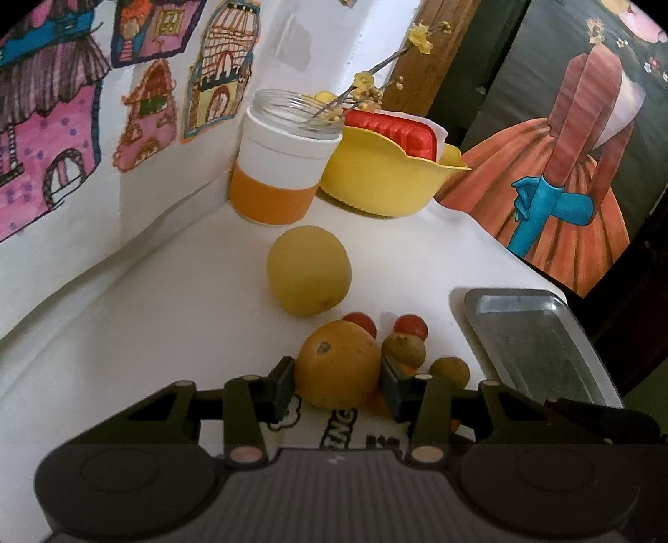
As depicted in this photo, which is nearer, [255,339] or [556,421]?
[556,421]

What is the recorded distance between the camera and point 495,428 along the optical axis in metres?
0.065

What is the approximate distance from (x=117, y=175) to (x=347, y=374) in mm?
146

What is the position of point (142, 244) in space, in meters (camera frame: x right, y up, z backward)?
(-0.132, 0.031, -0.179)

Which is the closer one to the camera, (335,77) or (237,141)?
(237,141)

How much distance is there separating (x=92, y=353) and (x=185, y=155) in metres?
0.134

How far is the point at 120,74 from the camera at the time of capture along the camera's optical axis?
0.083 meters

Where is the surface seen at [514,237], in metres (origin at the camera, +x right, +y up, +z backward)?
(0.454, 0.136, -0.689)

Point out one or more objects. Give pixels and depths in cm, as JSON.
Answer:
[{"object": "pale orange fruit", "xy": [336, 364], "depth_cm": 13.1}]

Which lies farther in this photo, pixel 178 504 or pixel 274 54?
pixel 274 54

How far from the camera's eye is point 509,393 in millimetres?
82

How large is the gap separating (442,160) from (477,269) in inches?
5.74

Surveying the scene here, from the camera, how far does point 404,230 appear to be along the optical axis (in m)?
0.356

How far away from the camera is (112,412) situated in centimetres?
11.2

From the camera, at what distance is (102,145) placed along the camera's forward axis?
0.098 meters

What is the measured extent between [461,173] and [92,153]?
0.706 metres

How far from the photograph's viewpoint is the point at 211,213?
0.808 ft

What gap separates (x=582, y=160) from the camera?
0.514m
